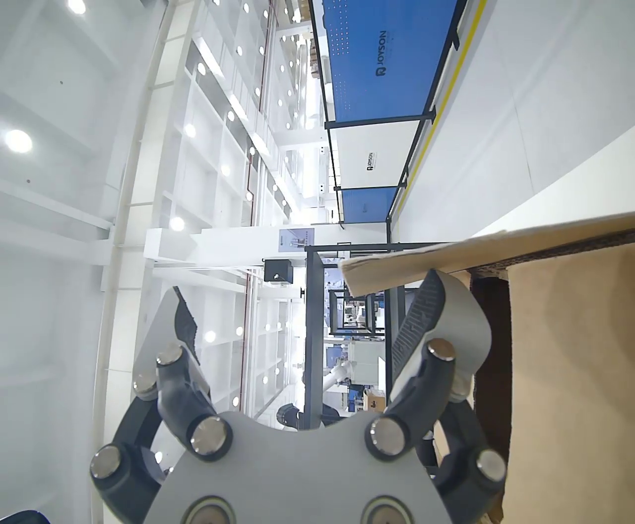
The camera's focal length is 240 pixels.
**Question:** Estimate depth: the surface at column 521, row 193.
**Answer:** 120 cm

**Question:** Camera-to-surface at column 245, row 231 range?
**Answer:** 388 cm

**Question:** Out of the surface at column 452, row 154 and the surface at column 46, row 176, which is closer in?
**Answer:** the surface at column 452, row 154

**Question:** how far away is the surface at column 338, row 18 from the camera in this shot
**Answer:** 163 cm

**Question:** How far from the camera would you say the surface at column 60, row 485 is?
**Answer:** 262 cm

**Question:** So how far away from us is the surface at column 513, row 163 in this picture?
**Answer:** 125 cm

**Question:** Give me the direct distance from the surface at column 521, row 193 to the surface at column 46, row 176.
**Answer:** 433 cm

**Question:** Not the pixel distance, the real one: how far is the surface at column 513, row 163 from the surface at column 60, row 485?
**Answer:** 539 cm

